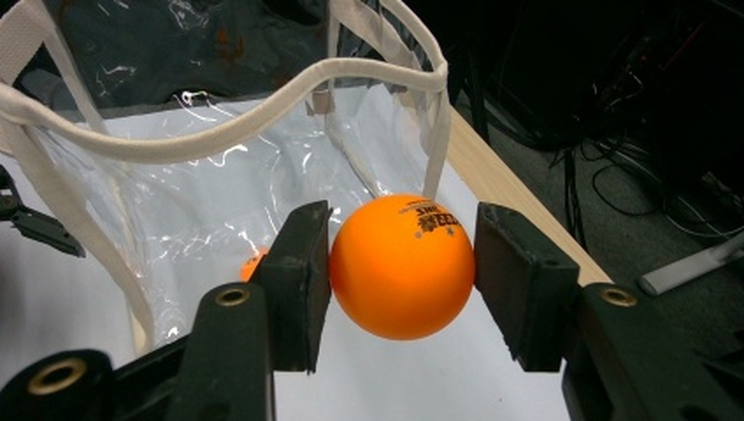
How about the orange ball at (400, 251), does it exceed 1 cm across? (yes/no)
yes

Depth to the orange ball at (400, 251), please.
Roughly 78 mm.

